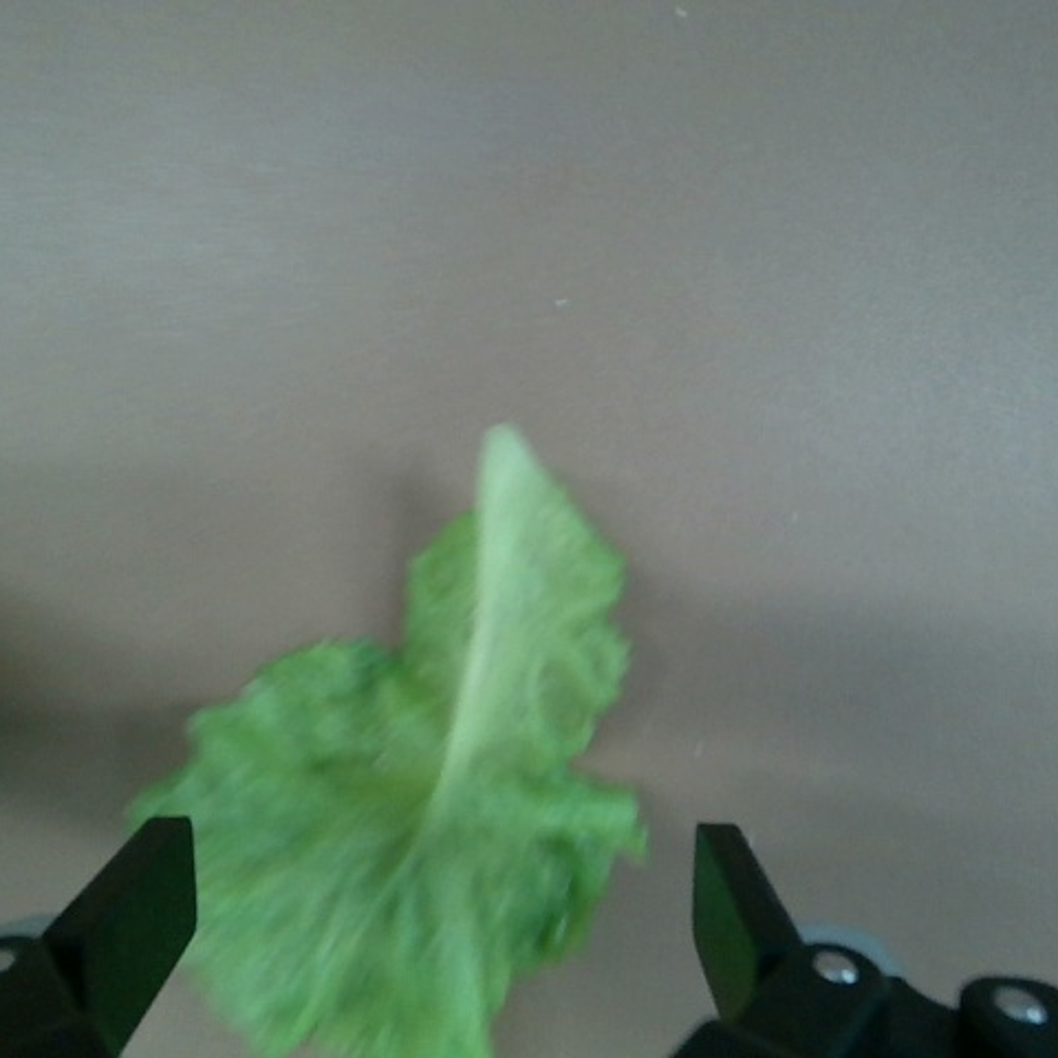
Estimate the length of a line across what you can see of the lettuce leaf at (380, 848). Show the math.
Real size ≈ 14.3 cm
Opposite edges: (217, 1005), (612, 625)
Size in pixels = √((612 - 217)² + (1005 - 625)²) = 548 px
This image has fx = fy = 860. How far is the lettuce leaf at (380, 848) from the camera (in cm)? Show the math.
Depth = focal length × real size / size in pixels = 860 × 14.3 / 548 = 22.4 cm
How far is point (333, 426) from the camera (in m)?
0.208
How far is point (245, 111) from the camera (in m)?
0.198
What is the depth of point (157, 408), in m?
0.206
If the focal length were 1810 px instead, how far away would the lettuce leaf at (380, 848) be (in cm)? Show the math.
Depth = focal length × real size / size in pixels = 1810 × 14.3 / 548 = 47.2 cm
